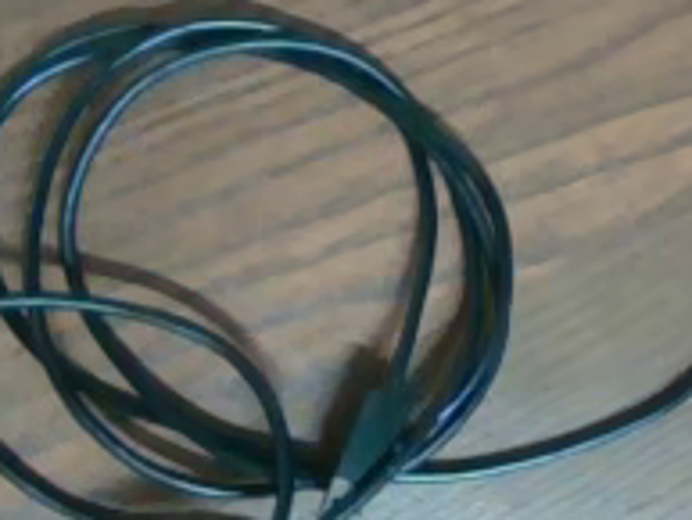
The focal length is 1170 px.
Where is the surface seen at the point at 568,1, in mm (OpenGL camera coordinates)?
(71, 81, -360)

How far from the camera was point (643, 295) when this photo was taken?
35.4 centimetres

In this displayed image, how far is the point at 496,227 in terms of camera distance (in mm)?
346

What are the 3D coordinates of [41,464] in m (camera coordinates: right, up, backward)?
(-0.084, -0.057, -0.342)

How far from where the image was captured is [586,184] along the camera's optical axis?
0.356m

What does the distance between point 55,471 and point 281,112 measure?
0.397 ft

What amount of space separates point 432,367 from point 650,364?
2.67 inches

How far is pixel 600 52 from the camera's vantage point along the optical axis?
1.178ft

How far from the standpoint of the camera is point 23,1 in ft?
1.153

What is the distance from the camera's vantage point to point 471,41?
0.357 metres

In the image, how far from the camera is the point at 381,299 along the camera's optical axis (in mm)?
350

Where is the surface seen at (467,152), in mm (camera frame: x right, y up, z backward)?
(38, 33, -351)

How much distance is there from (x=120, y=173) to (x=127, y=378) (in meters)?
0.059

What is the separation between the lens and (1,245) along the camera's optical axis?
34.6 cm

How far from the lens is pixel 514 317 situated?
0.352m
